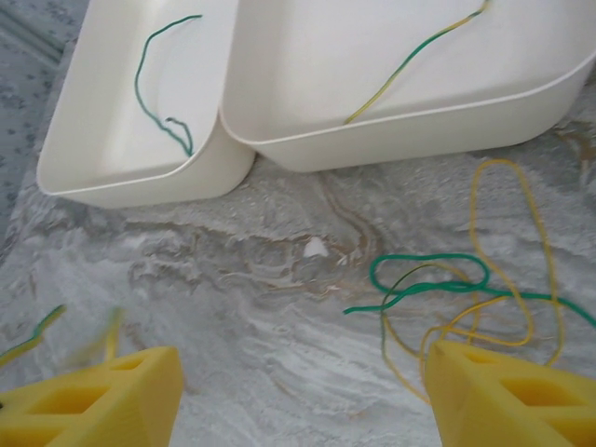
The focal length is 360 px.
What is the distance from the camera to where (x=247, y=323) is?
0.31 m

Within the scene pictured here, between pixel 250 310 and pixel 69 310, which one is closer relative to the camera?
pixel 250 310

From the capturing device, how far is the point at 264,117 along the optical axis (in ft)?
1.12

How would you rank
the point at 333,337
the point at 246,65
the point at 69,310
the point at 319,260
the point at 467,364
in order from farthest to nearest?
the point at 69,310
the point at 246,65
the point at 319,260
the point at 333,337
the point at 467,364

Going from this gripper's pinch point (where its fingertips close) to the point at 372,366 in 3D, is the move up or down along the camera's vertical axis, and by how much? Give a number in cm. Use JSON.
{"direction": "down", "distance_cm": 6.5}

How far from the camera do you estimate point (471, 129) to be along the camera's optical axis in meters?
0.23

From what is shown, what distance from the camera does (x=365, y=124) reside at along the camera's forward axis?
225 millimetres

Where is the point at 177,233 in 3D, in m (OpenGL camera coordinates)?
(-0.128, -0.010, -0.382)

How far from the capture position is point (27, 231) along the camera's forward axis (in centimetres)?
52.2

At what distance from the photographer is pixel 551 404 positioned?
6.9 cm

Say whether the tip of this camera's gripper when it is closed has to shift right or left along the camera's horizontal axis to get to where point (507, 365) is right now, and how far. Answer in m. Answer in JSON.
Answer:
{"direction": "right", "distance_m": 0.042}

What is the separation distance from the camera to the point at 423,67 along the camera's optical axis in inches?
11.92

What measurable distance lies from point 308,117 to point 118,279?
10.70 inches

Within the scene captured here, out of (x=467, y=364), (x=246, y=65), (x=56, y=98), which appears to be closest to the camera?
(x=467, y=364)

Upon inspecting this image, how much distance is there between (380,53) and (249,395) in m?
0.32

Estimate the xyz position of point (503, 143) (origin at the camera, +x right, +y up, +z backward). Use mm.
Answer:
(138, 54, -245)

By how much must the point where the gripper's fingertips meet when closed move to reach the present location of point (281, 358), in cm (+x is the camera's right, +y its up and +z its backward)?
(-1.5, -7.1, -19.5)

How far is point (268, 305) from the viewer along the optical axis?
307 mm

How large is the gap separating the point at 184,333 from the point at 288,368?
0.11 meters

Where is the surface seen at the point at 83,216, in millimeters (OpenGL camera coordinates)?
(-281, 10, -469)

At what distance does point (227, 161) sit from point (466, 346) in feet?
0.87

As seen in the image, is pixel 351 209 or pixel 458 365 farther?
pixel 351 209

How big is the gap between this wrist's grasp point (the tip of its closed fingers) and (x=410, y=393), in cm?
18.0

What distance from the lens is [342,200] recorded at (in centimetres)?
30.5

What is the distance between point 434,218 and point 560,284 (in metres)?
0.09

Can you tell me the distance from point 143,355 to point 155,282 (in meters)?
0.31

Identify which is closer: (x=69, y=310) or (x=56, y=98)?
(x=69, y=310)
